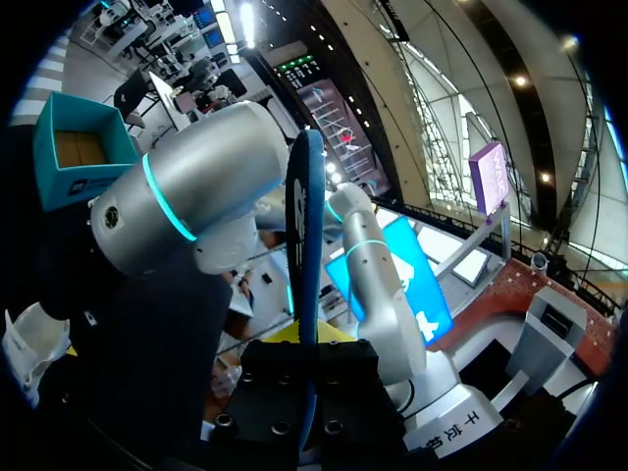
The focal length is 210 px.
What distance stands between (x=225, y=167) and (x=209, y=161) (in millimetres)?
14

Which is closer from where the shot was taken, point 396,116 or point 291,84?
point 396,116

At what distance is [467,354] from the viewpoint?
139.4 centimetres

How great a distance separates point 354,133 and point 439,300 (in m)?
6.25

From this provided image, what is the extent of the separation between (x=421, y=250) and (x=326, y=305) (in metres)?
2.68

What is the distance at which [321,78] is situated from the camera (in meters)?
5.48

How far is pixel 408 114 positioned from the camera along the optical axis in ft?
15.06

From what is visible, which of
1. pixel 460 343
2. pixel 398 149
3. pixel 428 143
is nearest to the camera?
pixel 460 343

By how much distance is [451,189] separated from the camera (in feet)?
15.15

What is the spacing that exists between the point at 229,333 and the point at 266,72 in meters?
7.70

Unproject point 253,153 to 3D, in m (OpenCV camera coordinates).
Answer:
(-0.048, -0.071, 0.155)

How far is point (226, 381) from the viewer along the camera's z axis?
1156mm

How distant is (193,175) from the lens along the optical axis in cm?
13.9

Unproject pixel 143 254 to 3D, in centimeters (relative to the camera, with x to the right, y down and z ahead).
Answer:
(-14.8, 1.3, 13.8)

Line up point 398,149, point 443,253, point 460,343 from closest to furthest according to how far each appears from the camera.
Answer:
point 460,343
point 443,253
point 398,149

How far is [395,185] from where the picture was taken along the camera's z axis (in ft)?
20.32

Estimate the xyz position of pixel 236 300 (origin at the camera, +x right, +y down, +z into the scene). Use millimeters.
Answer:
(-430, 345, 1099)

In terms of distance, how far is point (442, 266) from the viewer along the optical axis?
165.9 centimetres

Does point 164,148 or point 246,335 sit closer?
point 164,148

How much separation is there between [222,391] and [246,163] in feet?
5.37

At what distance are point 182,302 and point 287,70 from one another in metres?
7.72

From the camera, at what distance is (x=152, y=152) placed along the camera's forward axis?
132mm

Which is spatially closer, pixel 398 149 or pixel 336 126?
pixel 398 149
